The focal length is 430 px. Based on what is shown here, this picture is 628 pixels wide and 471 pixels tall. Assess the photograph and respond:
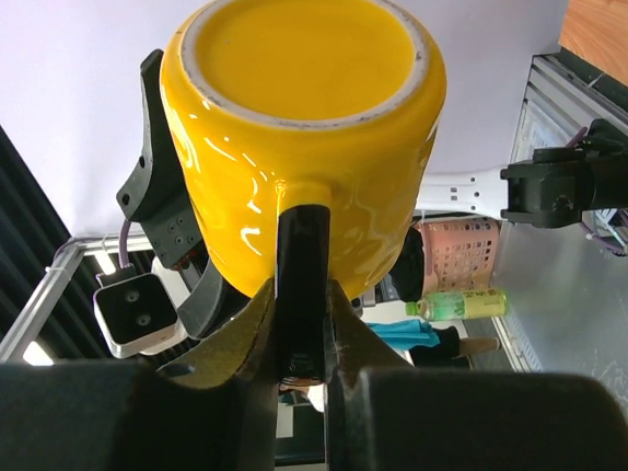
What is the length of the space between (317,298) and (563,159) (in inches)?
17.77

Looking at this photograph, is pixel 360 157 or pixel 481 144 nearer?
pixel 360 157

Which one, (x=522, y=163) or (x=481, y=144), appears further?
(x=481, y=144)

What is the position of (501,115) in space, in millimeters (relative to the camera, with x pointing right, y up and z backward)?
(339, 216, -756)

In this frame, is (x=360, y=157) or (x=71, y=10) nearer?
(x=360, y=157)

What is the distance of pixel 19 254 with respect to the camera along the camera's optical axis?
2297 millimetres

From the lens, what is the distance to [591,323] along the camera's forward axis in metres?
0.601

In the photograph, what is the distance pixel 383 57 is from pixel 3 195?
102.95 inches

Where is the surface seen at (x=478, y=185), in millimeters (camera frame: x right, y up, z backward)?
(195, 59, -499)

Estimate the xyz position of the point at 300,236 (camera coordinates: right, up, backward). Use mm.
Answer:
(-3, 0, -103)

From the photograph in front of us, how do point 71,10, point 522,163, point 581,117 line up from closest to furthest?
point 522,163 < point 581,117 < point 71,10

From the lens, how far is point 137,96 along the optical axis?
72.4cm

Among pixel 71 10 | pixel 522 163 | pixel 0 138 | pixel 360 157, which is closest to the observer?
pixel 360 157

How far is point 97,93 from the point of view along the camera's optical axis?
720 mm

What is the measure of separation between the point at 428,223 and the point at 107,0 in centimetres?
69.8

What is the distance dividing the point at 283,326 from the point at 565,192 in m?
0.443

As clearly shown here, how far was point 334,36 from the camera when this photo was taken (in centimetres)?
12.4

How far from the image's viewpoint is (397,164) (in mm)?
110

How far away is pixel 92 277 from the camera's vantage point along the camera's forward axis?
294.4 cm

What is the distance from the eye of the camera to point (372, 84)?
114 mm

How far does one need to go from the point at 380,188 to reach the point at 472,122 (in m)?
0.731

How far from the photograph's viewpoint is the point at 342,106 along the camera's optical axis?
0.110m

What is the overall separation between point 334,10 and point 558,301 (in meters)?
0.710
